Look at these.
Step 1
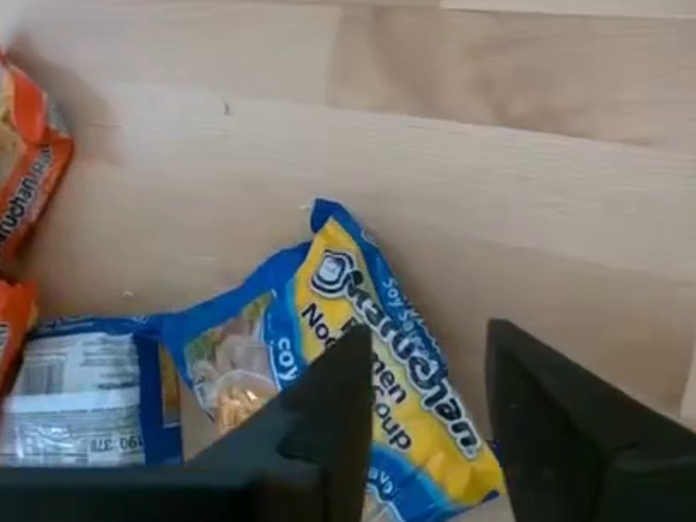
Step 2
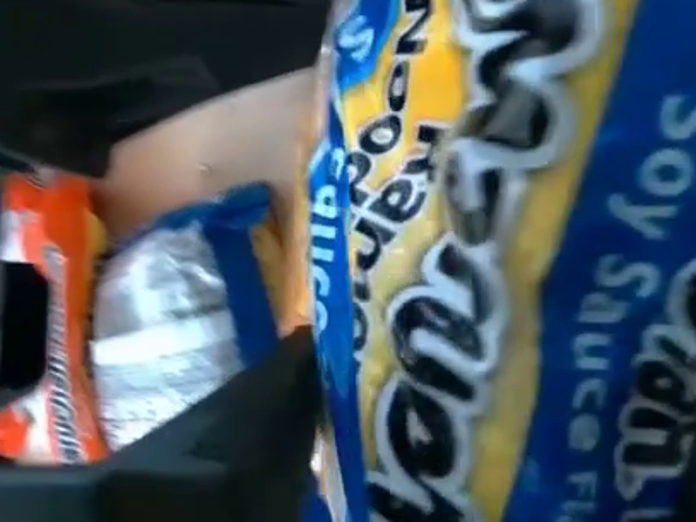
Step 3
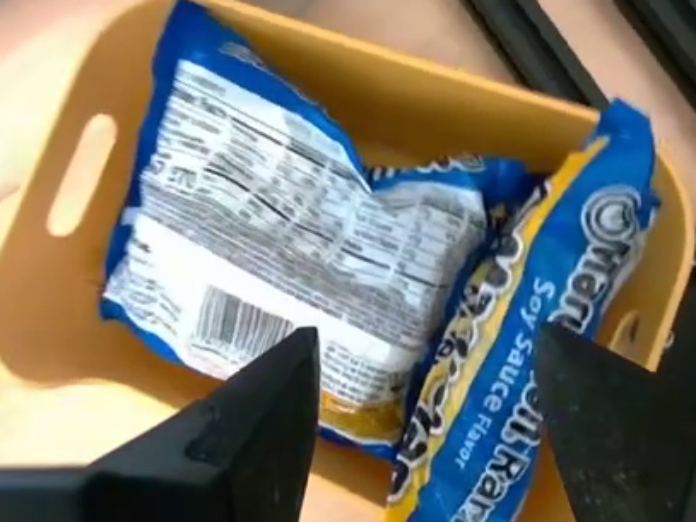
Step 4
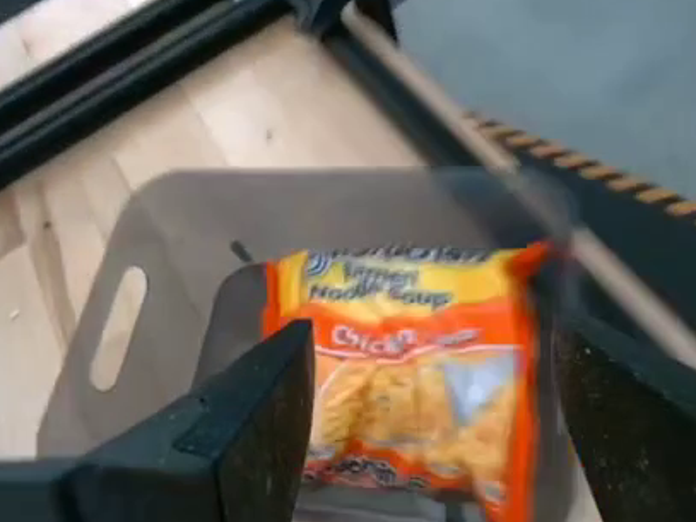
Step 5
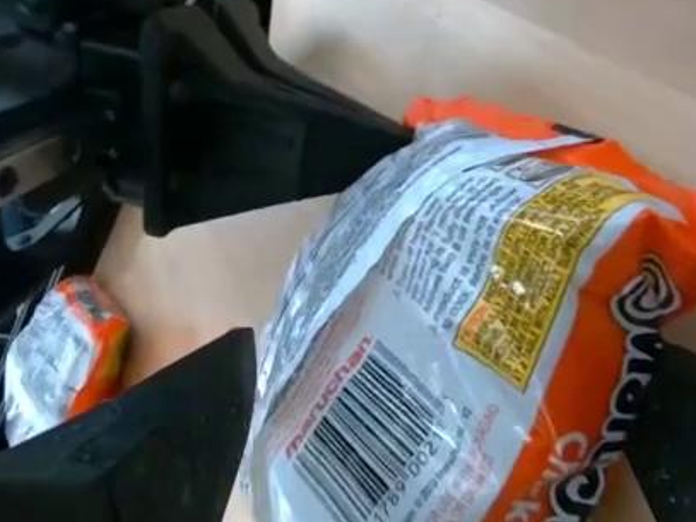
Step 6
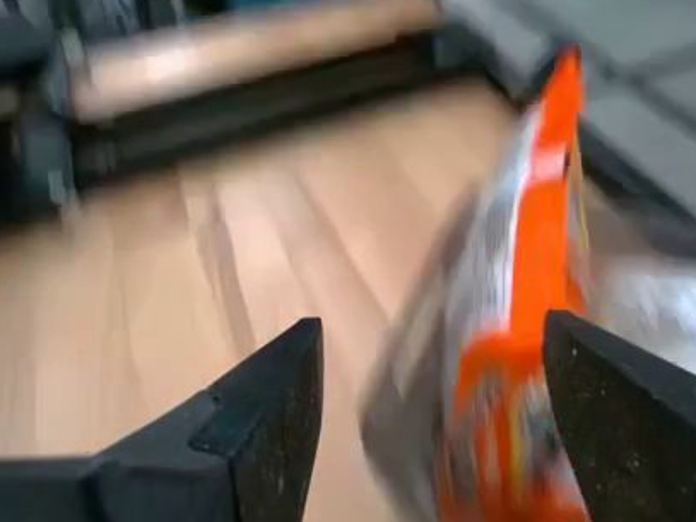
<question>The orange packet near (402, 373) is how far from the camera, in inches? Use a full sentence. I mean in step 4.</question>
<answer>The orange packet near (402, 373) sits 8.1 inches from the camera.</answer>
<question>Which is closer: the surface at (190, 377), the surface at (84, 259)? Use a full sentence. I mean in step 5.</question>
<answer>Comparing the surface at (190, 377) with the surface at (84, 259), the nearer to the camera is the surface at (190, 377).</answer>
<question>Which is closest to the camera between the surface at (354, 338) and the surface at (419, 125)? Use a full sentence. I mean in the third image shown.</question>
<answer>Of the surface at (354, 338) and the surface at (419, 125), the camera is closer to the surface at (354, 338).</answer>
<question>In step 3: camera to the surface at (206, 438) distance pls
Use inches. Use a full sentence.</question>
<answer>The surface at (206, 438) appears at a camera distance of 2.5 inches.</answer>
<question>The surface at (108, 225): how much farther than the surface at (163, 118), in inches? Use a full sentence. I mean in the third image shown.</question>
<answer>The range offset of the surface at (108, 225) beyond the surface at (163, 118) is 1.2 inches.</answer>
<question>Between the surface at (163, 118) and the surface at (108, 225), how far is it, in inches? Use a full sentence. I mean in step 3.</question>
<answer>In the real scene, the surface at (108, 225) and the surface at (163, 118) are separated by 2.1 inches, point to point.</answer>
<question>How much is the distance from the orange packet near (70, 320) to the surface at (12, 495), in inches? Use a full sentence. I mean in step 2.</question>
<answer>Taking depth into account, the orange packet near (70, 320) and the surface at (12, 495) are 7.2 inches apart.</answer>
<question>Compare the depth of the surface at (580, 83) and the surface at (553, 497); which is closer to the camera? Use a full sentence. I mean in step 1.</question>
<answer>Of the surface at (580, 83) and the surface at (553, 497), the camera is closer to the surface at (553, 497).</answer>
